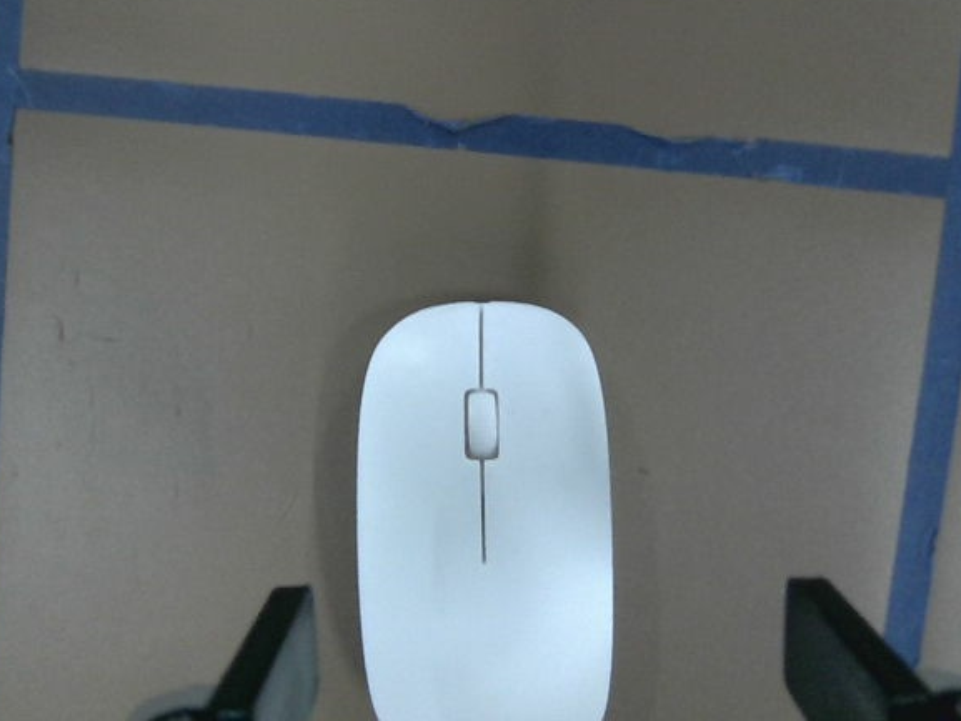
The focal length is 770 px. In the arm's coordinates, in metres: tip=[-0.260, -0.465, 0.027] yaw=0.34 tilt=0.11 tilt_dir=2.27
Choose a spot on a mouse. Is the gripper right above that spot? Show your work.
Mouse: at (482, 472)
Where the gripper would land: (542, 573)
Error right in the picture ≈ -0.014 m
Error up in the picture ≈ 0.024 m
Picture right, in the arm's axes = (cos(yaw), sin(yaw)) = (cos(0.34), sin(0.34)) = (0.943, 0.333)
Picture up, in the arm's axes = (-sin(yaw), cos(yaw)) = (-0.333, 0.943)
Move = error right × picture right + error up × picture up = -0.014 × (0.943, 0.333) + 0.024 × (-0.333, 0.943) = (-0.021, 0.018) m
New position = tip + move = (-0.260, -0.465) + (-0.021, 0.018) = (-0.281, -0.447) m
Length of the move = √((-0.021)² + 0.018²) = 0.028 m
Lined up (within 0.02 m)? 0.028 ≥ 0.02, so no
